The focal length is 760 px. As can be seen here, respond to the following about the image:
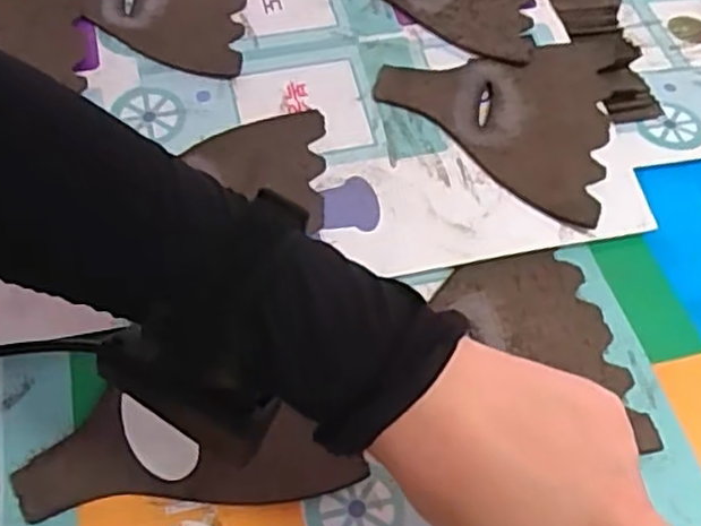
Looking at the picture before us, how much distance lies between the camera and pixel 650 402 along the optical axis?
1.143ft

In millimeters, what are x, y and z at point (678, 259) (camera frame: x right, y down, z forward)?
(166, -2, 390)

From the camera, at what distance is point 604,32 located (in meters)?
0.453

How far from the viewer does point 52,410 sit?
12.83 inches

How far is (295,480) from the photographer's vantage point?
31.3 cm

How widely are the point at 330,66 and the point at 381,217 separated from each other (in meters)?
0.098

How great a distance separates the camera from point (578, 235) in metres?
0.388

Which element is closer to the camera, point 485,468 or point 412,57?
point 485,468

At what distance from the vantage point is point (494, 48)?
0.434 m

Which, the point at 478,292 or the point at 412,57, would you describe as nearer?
the point at 478,292

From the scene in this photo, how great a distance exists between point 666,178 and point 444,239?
0.134m

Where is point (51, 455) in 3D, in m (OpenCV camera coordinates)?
(-0.124, 0.080, 0.313)

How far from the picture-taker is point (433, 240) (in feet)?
1.249

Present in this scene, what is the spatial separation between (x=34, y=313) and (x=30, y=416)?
49 millimetres

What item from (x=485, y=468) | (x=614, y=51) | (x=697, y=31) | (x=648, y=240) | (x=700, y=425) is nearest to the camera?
(x=485, y=468)

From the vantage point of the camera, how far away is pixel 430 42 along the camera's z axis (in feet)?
1.428

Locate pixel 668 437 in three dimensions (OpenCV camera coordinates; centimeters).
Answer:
(13.9, 7.7, 34.0)

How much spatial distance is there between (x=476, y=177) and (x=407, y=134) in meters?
0.043

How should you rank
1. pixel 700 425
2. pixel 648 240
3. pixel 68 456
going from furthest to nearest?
pixel 648 240, pixel 700 425, pixel 68 456

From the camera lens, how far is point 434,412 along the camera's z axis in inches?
9.50

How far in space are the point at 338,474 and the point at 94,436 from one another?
10.4 centimetres

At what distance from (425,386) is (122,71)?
270mm
